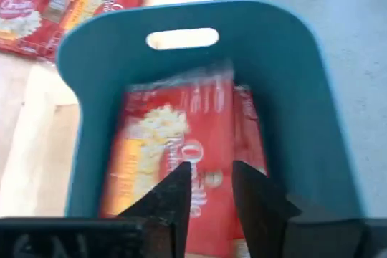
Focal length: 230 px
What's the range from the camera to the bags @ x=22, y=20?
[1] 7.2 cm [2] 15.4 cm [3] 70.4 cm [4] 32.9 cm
4
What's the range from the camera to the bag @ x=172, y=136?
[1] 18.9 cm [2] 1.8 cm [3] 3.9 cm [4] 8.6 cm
1
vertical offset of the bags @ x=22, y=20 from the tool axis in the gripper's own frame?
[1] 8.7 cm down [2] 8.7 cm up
2
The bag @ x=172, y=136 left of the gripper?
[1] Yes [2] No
1
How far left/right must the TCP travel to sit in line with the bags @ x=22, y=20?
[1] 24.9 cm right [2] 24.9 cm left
2
